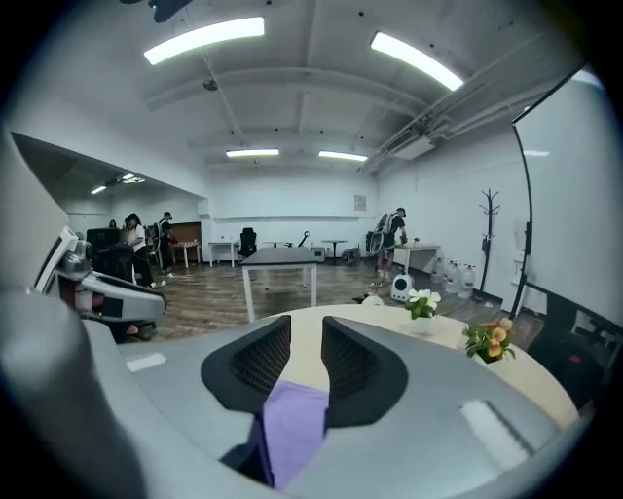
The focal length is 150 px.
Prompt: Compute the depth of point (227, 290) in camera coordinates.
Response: 2396 mm

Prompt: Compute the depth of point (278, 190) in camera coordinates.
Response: 4415 mm

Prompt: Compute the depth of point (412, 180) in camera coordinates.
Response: 3177 mm

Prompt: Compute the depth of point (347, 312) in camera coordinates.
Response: 555 mm

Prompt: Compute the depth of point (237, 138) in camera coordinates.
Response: 2857 mm

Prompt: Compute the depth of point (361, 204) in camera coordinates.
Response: 4775 mm

